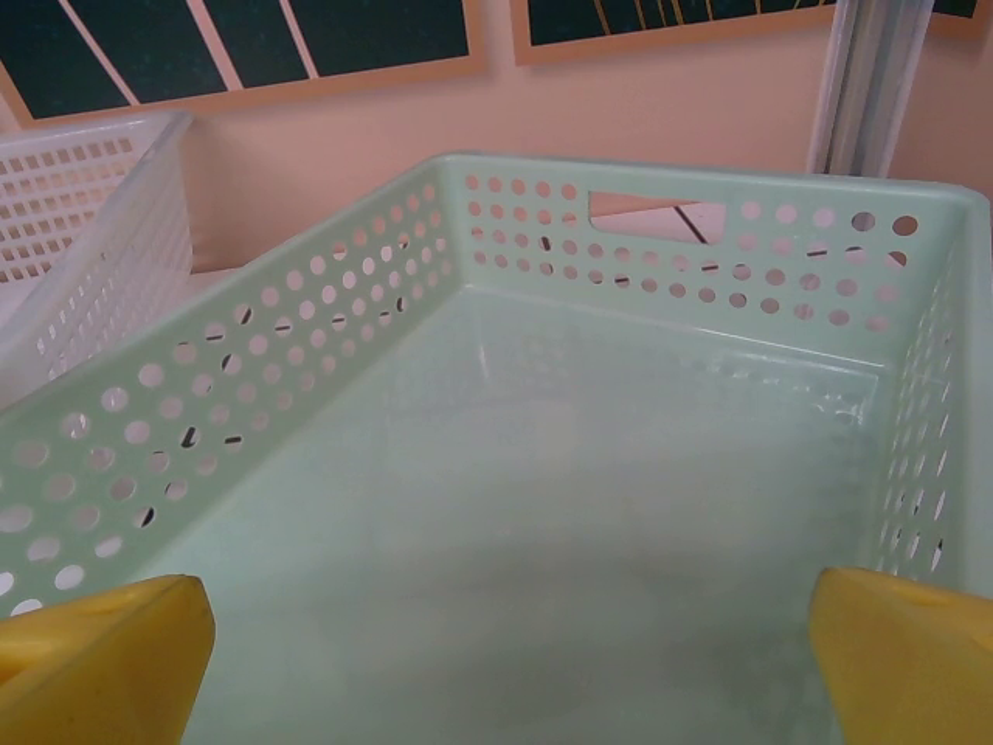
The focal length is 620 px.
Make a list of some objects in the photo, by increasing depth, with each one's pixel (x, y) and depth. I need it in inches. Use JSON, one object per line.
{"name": "light green plastic basket", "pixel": [489, 449], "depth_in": 10.5}
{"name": "wood framed board", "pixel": [61, 59], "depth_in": 15.9}
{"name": "metal post", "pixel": [875, 47], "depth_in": 16.0}

